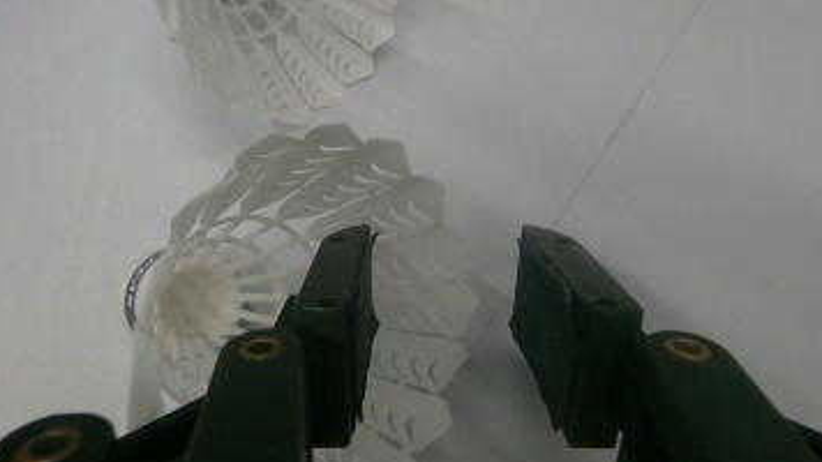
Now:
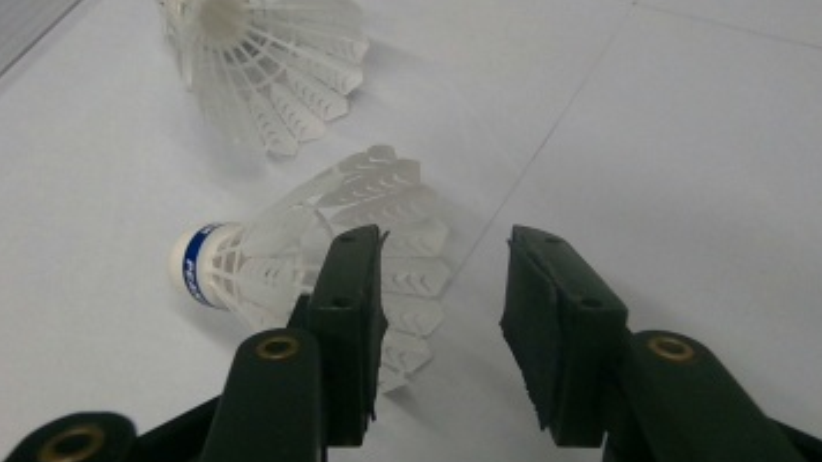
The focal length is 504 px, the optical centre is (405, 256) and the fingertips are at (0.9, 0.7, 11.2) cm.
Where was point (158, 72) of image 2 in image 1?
[136, 12]
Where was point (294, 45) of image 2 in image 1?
out of view
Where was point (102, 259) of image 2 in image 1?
[69, 245]
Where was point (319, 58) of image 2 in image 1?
[339, 3]
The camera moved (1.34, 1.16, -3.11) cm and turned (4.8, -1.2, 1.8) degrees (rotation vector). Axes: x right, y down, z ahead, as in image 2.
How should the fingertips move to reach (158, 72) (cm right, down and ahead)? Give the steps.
Match in image 1: (136, 12)
Lens distortion: small
With the camera's turn undone = (136, 12) rotated by (-4.8, 1.2, -1.8) degrees = (152, 72)
Parallax in x = 152 − 158 = -6 px, too small to triangulate
Estimated depth ≈ 22.0 cm
Right of the camera = (x − centre x) × depth ÷ focal length = (158 − 405) × 22.0 ÷ 504 = -10.8 cm
Down from the camera = (y − centre y) × depth ÷ focal length = (72 − 256) × 22.0 ÷ 504 = -8.0 cm
From the fingertips = (right, down, depth) − fingertips = (-10.8, -8.0, 22.0) − (0.9, 0.7, 11.2) = (-11.7, -8.7, 10.8) cm
Between the fingers? no
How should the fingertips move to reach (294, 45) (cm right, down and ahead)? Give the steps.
Match in image 1: out of view, so can't triangulate
Estimated depth ≈ 19.7 cm
Right of the camera = (x − centre x) × depth ÷ focal length = (294 − 405) × 19.7 ÷ 504 = -4.3 cm
Down from the camera = (y − centre y) × depth ÷ focal length = (45 − 256) × 19.7 ÷ 504 = -8.2 cm
From the fingertips = (right, down, depth) − fingertips = (-4.3, -8.2, 19.7) − (0.9, 0.7, 11.2) = (-5.2, -8.9, 8.5) cm
Between the fingers? no
